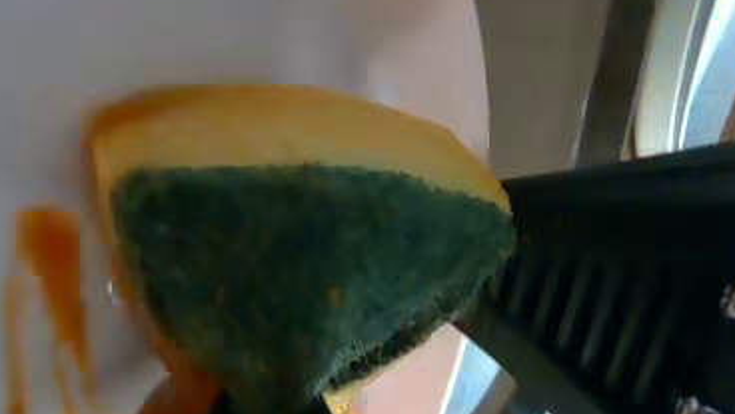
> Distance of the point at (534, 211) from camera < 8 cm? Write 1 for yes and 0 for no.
0
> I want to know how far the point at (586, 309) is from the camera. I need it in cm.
11.6 cm, roughly.
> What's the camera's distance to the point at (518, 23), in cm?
Close to 20.8 cm.
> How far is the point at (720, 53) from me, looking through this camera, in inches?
Depth: 17.2 in.
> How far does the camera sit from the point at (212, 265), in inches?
About 3.3 in.
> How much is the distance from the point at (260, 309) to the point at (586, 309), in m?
Estimated: 0.061 m.
